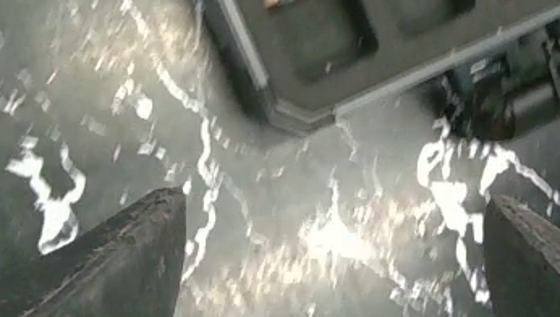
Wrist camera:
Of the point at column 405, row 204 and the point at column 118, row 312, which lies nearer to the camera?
The point at column 118, row 312
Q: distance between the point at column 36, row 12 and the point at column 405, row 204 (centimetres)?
20.2 cm
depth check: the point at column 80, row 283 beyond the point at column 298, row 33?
Nope
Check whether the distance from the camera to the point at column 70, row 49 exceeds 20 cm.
Yep
